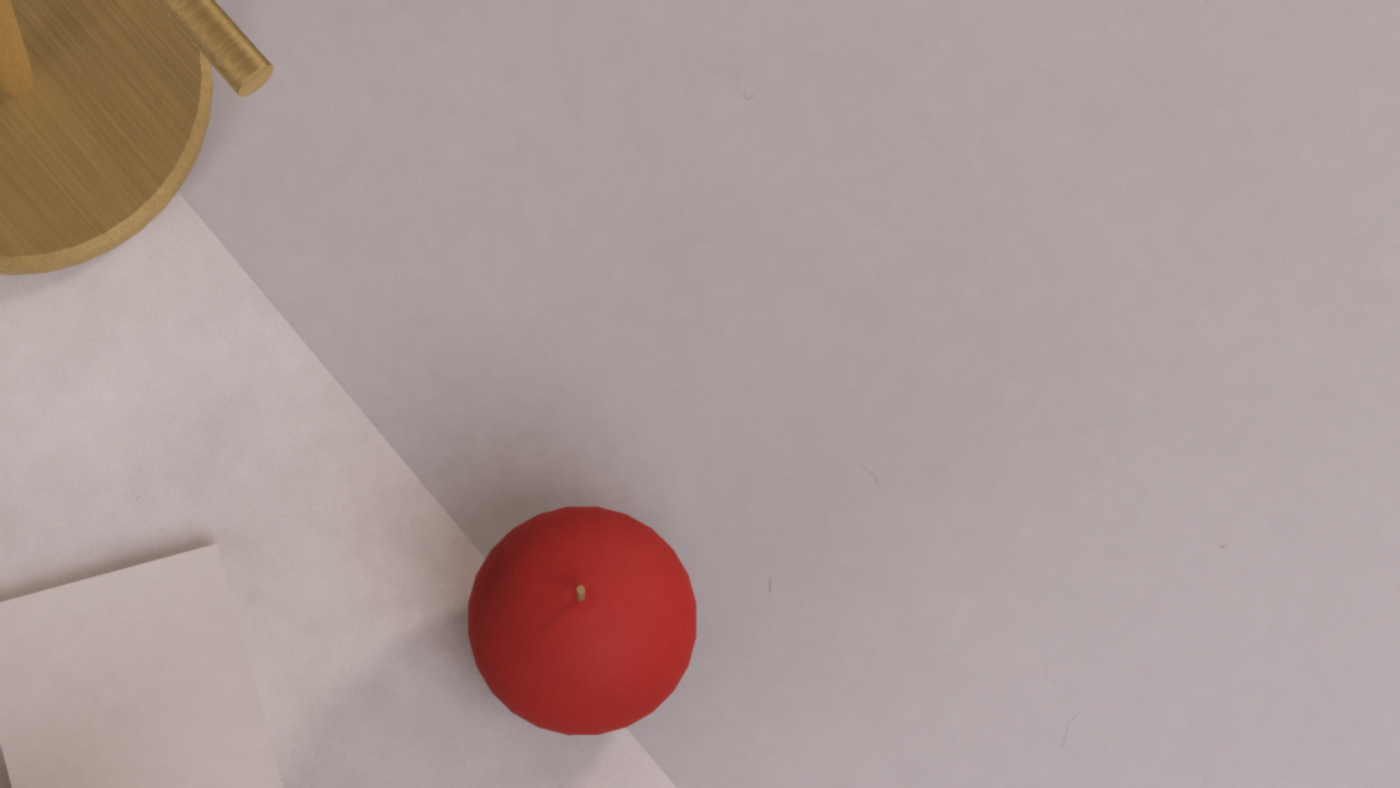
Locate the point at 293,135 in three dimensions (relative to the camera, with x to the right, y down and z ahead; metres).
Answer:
(-0.133, -0.084, 2.094)

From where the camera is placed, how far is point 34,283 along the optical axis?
208.1cm

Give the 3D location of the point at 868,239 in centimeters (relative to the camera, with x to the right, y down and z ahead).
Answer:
(5.5, -5.0, 208.7)

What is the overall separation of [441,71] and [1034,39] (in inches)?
7.66

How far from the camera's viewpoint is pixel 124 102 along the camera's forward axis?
2.082m

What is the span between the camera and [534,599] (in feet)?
6.525

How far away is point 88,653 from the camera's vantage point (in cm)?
204.1

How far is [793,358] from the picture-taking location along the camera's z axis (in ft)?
6.812

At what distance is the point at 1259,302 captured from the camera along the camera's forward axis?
81.97 inches

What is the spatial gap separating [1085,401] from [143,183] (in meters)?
0.313

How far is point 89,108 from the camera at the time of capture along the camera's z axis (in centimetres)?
208.1

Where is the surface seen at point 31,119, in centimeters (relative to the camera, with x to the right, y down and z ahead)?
(-21.7, -8.9, 208.0)

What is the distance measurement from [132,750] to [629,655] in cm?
16.7

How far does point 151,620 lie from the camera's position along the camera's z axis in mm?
2044

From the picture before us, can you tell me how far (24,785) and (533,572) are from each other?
180 millimetres

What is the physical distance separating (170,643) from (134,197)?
0.147 metres

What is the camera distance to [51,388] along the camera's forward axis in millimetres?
2072

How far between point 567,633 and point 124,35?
26.1 cm
